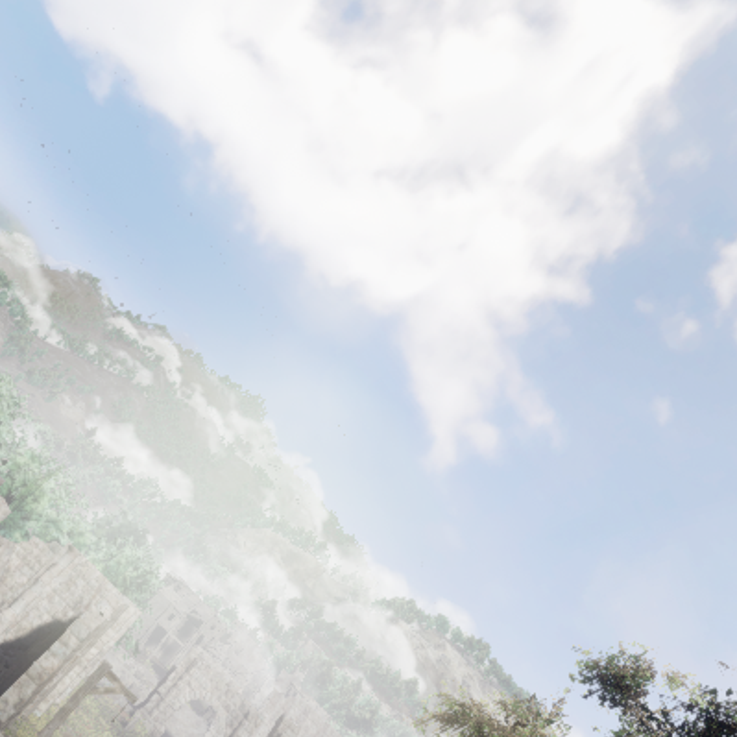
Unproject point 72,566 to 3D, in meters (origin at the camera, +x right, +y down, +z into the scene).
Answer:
(-17.51, 11.51, 33.70)

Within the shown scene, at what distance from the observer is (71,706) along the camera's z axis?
1688 cm

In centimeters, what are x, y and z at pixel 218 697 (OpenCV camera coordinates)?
(-1188, 2528, 4587)

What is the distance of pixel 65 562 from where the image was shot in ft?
110

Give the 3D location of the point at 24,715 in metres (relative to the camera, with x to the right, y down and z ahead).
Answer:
(-14.73, 14.69, 24.50)

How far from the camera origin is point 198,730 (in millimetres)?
55839

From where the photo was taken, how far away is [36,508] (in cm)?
3870

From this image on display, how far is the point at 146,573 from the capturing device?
4038cm

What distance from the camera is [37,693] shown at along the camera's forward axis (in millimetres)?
22835

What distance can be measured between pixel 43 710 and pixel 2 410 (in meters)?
26.2

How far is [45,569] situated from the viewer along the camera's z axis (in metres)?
33.2

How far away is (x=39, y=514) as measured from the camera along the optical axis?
127 feet

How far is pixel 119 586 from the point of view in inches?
1575
